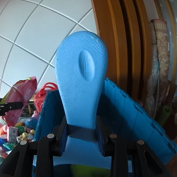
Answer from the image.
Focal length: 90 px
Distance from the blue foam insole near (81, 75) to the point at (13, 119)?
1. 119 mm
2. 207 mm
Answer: 2
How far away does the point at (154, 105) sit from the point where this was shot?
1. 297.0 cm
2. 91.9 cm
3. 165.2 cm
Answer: 2
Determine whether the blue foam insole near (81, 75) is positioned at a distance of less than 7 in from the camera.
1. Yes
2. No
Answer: 1
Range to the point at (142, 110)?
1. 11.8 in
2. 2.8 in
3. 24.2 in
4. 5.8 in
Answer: 1
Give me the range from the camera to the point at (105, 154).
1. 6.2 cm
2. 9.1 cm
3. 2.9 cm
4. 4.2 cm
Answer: 1
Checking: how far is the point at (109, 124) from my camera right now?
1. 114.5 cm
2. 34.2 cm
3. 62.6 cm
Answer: 3
